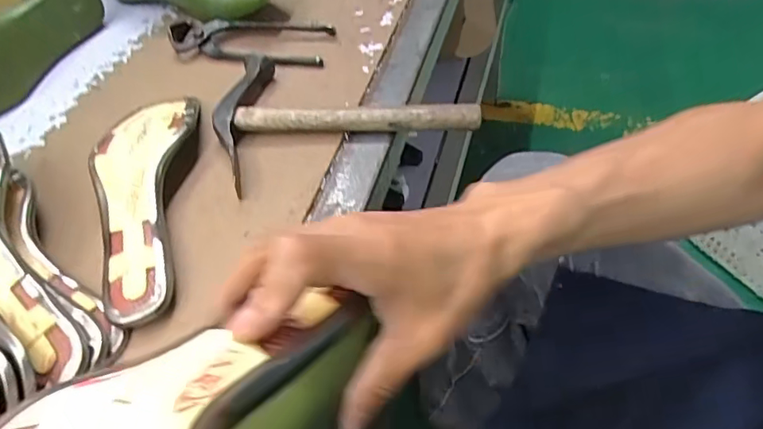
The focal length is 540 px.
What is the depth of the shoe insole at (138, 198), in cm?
42.9
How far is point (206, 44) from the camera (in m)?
0.561
